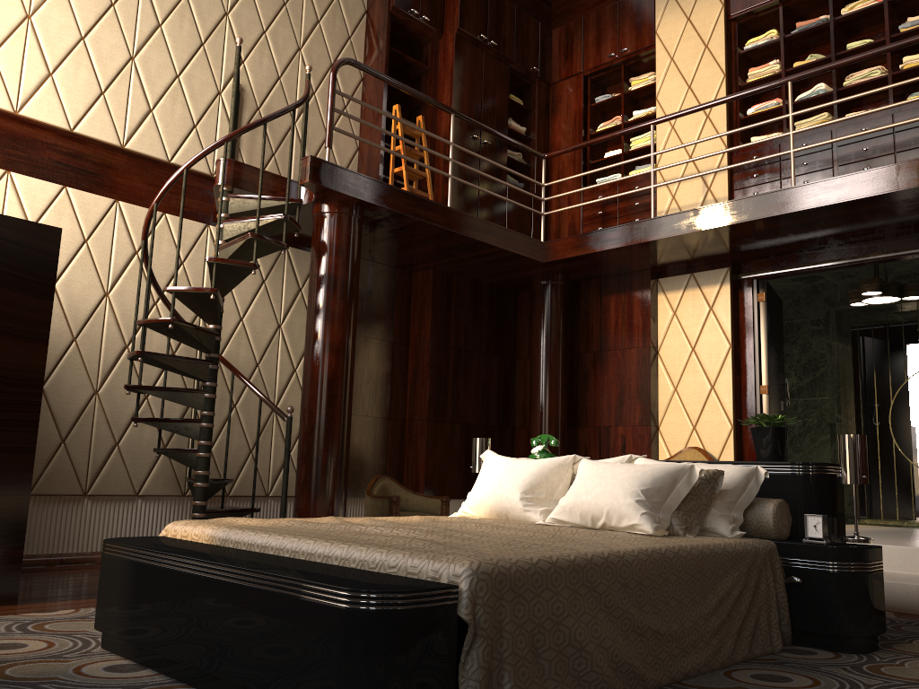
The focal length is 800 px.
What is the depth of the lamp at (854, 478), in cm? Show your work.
Endpoints: (851, 434), (857, 543)
Real size ≈ 40.0 cm
Size in the image = √((857 - 851)² + (543 - 434)²) = 109 px
Distance from the camera = focal length × real size / size in the image = 800 × 40.0 / 109 = 293.6 cm
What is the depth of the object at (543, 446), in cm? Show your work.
Endpoints: (531, 445), (559, 445)
Real size ≈ 14.8 cm
Size in the image = 559 - 531 = 28 px
Distance from the camera = focal length × real size / size in the image = 800 × 14.8 / 28 = 422.9 cm
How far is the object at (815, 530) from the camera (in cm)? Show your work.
Endpoints: (804, 528), (833, 528)
Real size ≈ 10.4 cm
Size in the image = 833 - 804 = 29 px
Distance from the camera = focal length × real size / size in the image = 800 × 10.4 / 29 = 286.9 cm
